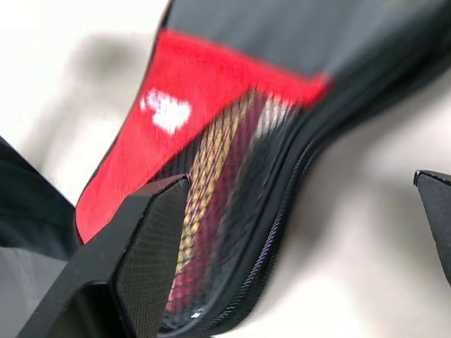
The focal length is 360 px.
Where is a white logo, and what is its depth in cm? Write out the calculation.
Location: (172, 113)
Edges: (154, 124), (172, 98)
Apparent size = √((172 − 154)² + (124 − 98)²) = 32 px
Actual size ≈ 1.5 cm
Distance = focal length × actual size ÷ apparent size = 360 × 1.5 ÷ 32 = 16.9 cm
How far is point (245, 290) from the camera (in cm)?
13.7
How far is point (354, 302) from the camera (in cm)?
13.2
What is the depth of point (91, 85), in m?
0.28
